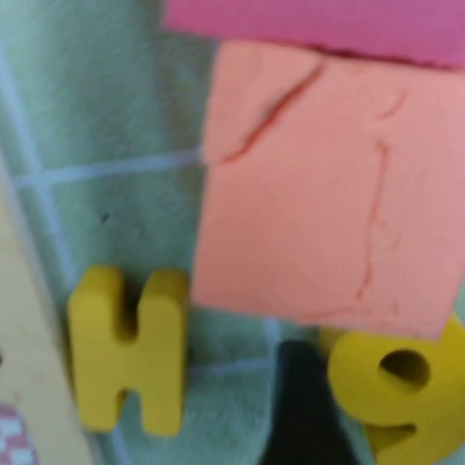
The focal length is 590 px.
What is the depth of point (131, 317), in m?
0.122
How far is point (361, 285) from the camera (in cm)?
8.1
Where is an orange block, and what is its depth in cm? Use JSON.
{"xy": [341, 183], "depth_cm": 7.7}
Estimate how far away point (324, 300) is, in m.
0.083
